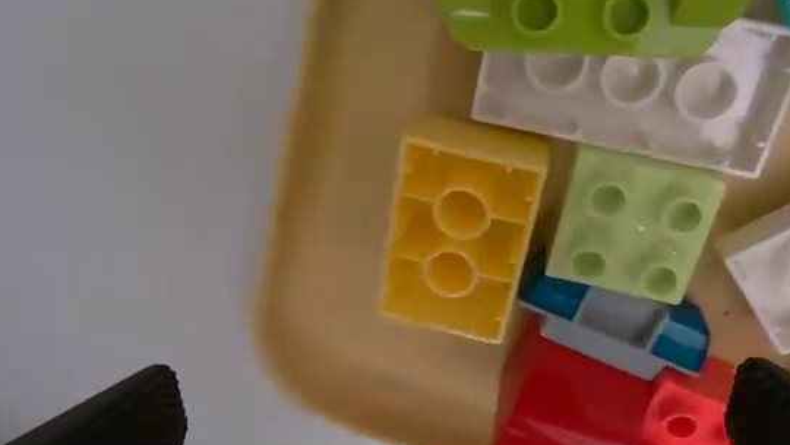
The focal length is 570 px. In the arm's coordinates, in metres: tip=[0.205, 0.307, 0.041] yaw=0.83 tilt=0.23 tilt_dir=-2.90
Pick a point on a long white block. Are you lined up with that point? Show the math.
Long white block: pixel (641, 95)
Where the gripper would land: (495, 261)
Error right in the image ≈ 0.032 m
Error up in the image ≈ 0.040 m
Image right, in the arm's axes = (cos(yaw), sin(yaw)) = (cos(0.83), sin(0.83)) = (0.675, 0.738)
Image up, in the arm's axes = (-sin(yaw), cos(yaw)) = (-0.738, 0.675)
Move = error right · image right + error up · image up = 0.032 · (0.675, 0.738) + 0.040 · (-0.738, 0.675) = (-0.008, 0.051) m
New position = tip + move = (0.205, 0.307) + (-0.008, 0.051) = (0.197, 0.358) m
Length of the move = √((-0.008)² + 0.051²) = 0.052 m
Lined up (within 0.02 m)? 0.052 ≥ 0.02, so no
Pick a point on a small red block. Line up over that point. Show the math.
Small red block: pixel (686, 434)
Where the gripper would land: (495, 261)
Error right in the image ≈ 0.052 m
Error up in the image ≈ -0.051 m
Image right, in the arm's axes = (cos(yaw), sin(yaw)) = (cos(0.83), sin(0.83)) = (0.675, 0.738)
Image up, in the arm's axes = (-sin(yaw), cos(yaw)) = (-0.738, 0.675)
Move = error right · image right + error up · image up = 0.052 · (0.675, 0.738) + (-0.051) · (-0.738, 0.675) = (0.073, 0.004) m
New position = tip + move = (0.205, 0.307) + (0.073, 0.004) = (0.278, 0.311) m
Length of the move = √(0.073² + 0.004²) = 0.073 m
Already lined up (within 0.02 m)? 0.073 ≥ 0.02, so no
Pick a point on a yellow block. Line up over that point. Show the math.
Yellow block: pixel (464, 229)
Where the gripper would land: (495, 261)
Error right in the image ≈ -0.007 m
Error up in the image ≈ 0.008 m
Image right, in the arm's axes = (cos(yaw), sin(yaw)) = (cos(0.83), sin(0.83)) = (0.675, 0.738)
Image up, in the arm's axes = (-sin(yaw), cos(yaw)) = (-0.738, 0.675)
Move = error right · image right + error up · image up = -0.007 · (0.675, 0.738) + 0.008 · (-0.738, 0.675) = (-0.011, 0.000) m
New position = tip + move = (0.205, 0.307) + (-0.011, 0.000) = (0.194, 0.307) m
Length of the move = √((-0.011)² + 0.000²) = 0.011 m
Already lined up (within 0.02 m)? 0.011 < 0.02, so yes
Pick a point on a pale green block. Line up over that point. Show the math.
Pale green block: pixel (638, 223)
Where the gripper would land: (495, 261)
Error right in the image ≈ 0.034 m
Error up in the image ≈ 0.011 m
Image right, in the arm's axes = (cos(yaw), sin(yaw)) = (cos(0.83), sin(0.83)) = (0.675, 0.738)
Image up, in the arm's axes = (-sin(yaw), cos(yaw)) = (-0.738, 0.675)
Move = error right · image right + error up · image up = 0.034 · (0.675, 0.738) + 0.011 · (-0.738, 0.675) = (0.015, 0.033) m
New position = tip + move = (0.205, 0.307) + (0.015, 0.033) = (0.220, 0.340) m
Length of the move = √(0.015² + 0.033²) = 0.036 m
Already lined up (within 0.02 m)? 0.036 ≥ 0.02, so no
